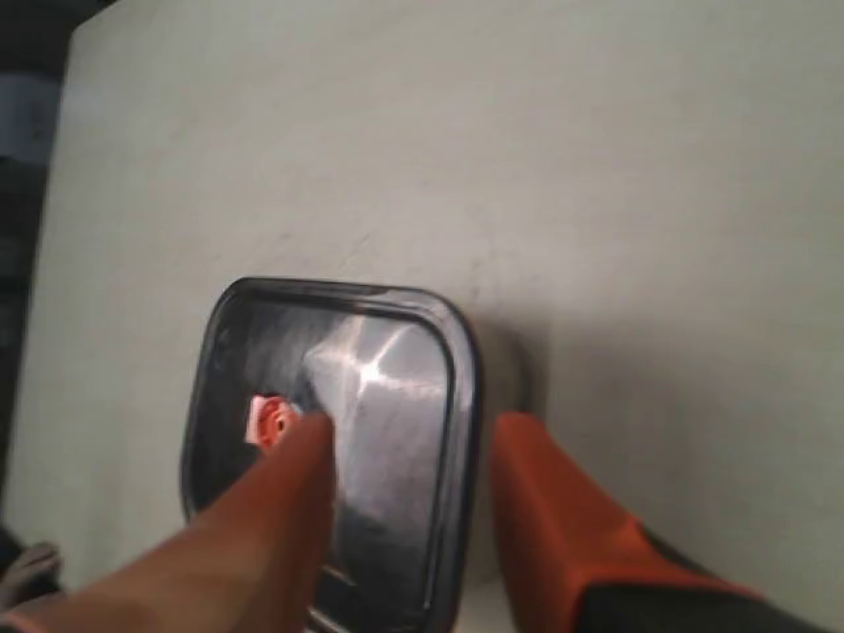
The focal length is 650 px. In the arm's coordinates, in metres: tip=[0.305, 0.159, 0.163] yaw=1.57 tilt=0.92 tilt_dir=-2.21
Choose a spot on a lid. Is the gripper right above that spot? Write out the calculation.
Lid: pixel (409, 368)
Where the gripper would land: (757, 428)
Error right in the image ≈ -0.120 m
Error up in the image ≈ 0.020 m
Image right, in the arm's axes = (cos(yaw), sin(yaw)) = (cos(1.57), sin(1.57)) = (0.001, 1.000)
Image up, in the arm's axes = (-sin(yaw), cos(yaw)) = (-1.000, 0.001)
Move = error right * image right + error up * image up = -0.120 * (0.001, 1.000) + 0.020 * (-1.000, 0.001) = (-0.020, -0.120) m
Target = tip + move = (0.305, 0.159) + (-0.020, -0.120) = (0.285, 0.039) m
Distance to move = sqrt((-0.020)^2 + (-0.120)^2) = 0.122 m
Lined up (within 0.02 m)? 0.122 >= 0.02, so no
